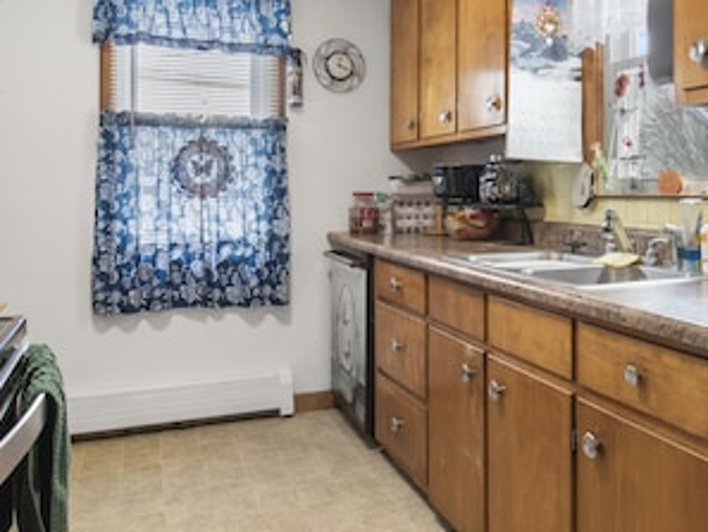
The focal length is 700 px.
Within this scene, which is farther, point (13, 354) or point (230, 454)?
point (230, 454)

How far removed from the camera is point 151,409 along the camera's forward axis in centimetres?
347

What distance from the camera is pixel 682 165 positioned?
205cm

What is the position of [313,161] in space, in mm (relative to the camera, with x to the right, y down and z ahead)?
(-194, -552, 3621)

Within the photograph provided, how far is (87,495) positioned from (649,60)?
252 cm

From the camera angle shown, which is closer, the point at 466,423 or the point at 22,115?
the point at 466,423

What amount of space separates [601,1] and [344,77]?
164 centimetres

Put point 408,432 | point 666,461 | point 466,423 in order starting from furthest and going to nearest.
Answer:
point 408,432, point 466,423, point 666,461

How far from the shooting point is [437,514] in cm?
251

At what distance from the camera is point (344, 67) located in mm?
3606

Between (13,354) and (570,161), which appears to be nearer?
(13,354)

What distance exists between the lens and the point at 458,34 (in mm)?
2800

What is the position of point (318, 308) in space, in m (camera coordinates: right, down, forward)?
(-0.16, 0.21, 3.71)

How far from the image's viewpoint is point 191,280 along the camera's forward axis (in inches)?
136

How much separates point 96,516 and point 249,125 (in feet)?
5.78

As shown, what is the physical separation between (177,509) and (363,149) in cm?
190

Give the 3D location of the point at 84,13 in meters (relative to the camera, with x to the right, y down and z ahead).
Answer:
(-1.21, -1.17, 3.26)

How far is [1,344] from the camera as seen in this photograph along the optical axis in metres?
1.38

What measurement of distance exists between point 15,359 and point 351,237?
79.8 inches

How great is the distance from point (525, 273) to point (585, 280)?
9.4 inches

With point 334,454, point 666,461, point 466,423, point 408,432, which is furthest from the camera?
point 334,454

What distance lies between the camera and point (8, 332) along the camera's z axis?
1.49m

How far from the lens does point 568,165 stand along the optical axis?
268 centimetres
